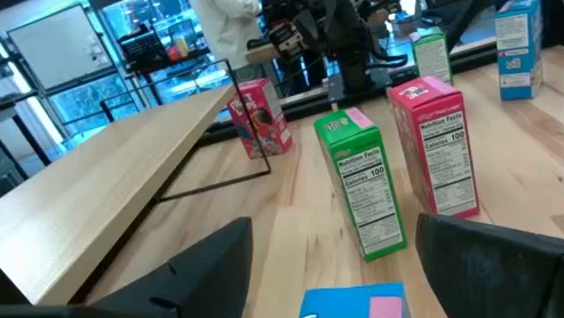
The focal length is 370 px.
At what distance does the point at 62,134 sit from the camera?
469.6 cm

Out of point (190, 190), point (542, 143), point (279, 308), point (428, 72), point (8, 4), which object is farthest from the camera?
point (8, 4)

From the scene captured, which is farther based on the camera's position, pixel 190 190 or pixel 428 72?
pixel 190 190

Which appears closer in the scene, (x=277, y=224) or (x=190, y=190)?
(x=277, y=224)

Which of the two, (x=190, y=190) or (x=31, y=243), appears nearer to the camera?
(x=31, y=243)

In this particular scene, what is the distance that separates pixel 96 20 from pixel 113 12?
0.837 feet

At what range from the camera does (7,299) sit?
0.167 metres

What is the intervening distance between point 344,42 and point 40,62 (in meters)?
4.956

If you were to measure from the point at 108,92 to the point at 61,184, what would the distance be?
4835mm

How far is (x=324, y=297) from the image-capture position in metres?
0.155

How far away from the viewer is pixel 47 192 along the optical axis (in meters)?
0.337

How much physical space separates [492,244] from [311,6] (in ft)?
1.773

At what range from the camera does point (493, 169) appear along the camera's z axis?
392 millimetres

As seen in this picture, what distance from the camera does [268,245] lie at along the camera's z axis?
0.418 metres

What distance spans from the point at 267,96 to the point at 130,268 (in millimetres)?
317

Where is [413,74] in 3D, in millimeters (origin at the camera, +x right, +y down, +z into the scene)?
(255, -162, 709)

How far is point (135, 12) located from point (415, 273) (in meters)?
4.702

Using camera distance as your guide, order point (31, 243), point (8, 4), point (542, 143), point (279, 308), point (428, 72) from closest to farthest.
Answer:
point (31, 243) → point (279, 308) → point (542, 143) → point (428, 72) → point (8, 4)

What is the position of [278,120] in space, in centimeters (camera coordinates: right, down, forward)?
(-0.5, -6.3, 61.8)

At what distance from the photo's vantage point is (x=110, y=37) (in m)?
4.384

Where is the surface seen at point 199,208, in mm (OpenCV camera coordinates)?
(-122, 74, 556)

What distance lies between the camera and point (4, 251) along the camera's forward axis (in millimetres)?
252

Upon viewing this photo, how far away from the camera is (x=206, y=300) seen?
7.1 centimetres
